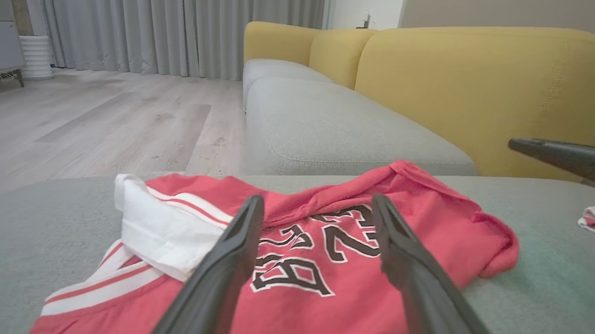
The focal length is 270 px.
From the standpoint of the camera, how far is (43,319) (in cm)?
16.4

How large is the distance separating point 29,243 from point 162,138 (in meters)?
1.348

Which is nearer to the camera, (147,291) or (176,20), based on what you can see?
(147,291)

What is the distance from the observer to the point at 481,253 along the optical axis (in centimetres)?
22.3

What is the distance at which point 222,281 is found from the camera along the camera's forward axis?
0.070 meters

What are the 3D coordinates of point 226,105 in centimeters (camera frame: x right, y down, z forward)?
(-56.3, -49.3, 225.9)

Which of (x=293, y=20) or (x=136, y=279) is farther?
(x=293, y=20)

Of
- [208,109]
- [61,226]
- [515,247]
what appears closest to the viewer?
[515,247]

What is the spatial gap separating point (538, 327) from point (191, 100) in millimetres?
2461

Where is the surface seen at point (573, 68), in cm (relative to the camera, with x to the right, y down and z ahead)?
(60.8, -22.2, 54.0)

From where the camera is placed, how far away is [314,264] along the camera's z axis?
207 millimetres

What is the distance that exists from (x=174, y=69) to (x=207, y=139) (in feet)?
7.360

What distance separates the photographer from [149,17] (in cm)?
306.7

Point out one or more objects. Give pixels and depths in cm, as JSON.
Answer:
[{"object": "garment", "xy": [306, 249], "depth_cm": 20.9}]

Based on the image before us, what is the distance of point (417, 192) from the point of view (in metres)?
0.325

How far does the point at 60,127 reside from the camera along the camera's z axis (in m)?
1.494

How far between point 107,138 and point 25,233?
139.6 cm

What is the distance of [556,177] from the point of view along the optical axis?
62.0 centimetres
